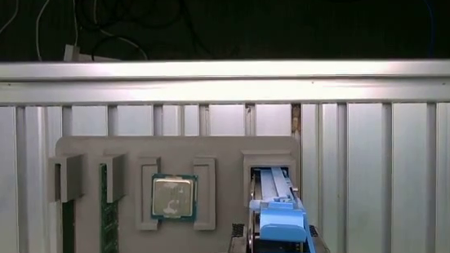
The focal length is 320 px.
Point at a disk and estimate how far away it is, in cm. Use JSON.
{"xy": [278, 194], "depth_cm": 17.5}
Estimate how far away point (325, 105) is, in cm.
28.4
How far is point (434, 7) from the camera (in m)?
1.13
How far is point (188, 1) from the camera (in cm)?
111.5
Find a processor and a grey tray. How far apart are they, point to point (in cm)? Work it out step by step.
Processor: at (173, 198), depth: about 26.2 cm
Grey tray: at (225, 149), depth: about 27.3 cm
Difference in the image plane: about 5.7 cm
Depth difference = 27.3 - 26.2 = 1.1 cm
Distance = sqrt(difference in the image plane^2 + depth difference^2) = sqrt(5.7^2 + 1.1^2) = 5.8 cm
